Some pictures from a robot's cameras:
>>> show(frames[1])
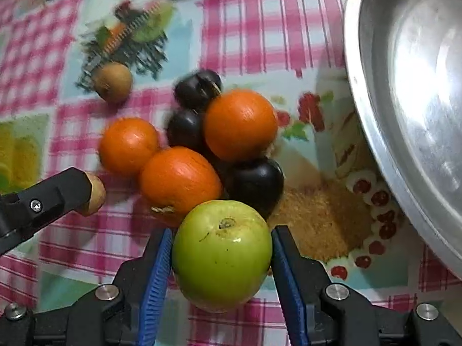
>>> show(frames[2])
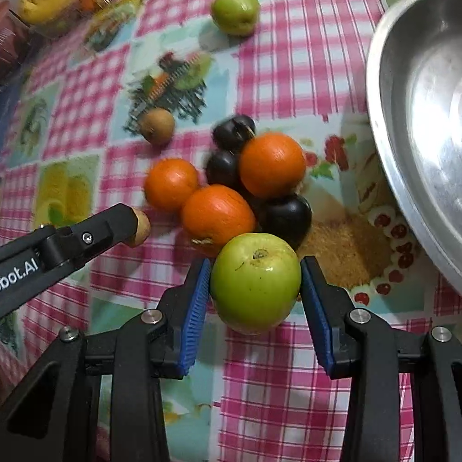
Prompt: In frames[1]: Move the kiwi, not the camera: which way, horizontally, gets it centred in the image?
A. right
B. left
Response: A

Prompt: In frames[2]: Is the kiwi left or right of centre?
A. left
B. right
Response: A

